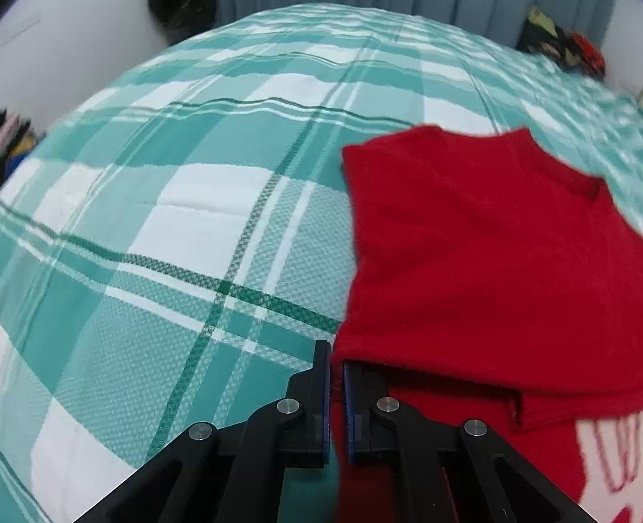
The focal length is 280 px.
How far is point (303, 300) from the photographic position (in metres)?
0.12

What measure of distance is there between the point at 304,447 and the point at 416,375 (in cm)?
5.2

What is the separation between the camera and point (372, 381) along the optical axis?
0.08 m

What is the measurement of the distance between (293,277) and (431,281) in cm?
6.1

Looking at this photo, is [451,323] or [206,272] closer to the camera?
[451,323]

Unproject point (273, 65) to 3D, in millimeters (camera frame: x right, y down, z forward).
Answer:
(-63, -247, 293)

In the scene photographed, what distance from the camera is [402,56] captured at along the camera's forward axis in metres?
0.34

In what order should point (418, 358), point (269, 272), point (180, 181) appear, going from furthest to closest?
point (180, 181), point (269, 272), point (418, 358)

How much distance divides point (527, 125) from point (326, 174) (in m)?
0.30

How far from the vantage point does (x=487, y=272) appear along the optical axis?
0.356 feet

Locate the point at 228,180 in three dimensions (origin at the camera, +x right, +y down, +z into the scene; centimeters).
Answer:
(-5.9, -5.2, 16.7)

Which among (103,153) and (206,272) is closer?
(206,272)

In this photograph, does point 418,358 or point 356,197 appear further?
point 356,197

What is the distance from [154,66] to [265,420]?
1.853 feet

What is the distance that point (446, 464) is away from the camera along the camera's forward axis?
57 mm

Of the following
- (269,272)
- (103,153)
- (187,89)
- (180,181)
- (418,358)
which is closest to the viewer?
(418,358)

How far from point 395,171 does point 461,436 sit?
133mm

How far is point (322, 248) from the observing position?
0.14 m

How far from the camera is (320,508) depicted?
0.237ft

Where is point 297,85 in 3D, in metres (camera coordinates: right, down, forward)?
(-0.026, -0.182, 0.252)

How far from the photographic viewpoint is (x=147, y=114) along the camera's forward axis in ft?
0.77

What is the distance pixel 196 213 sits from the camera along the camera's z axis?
15.3 centimetres

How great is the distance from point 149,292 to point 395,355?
0.389 ft
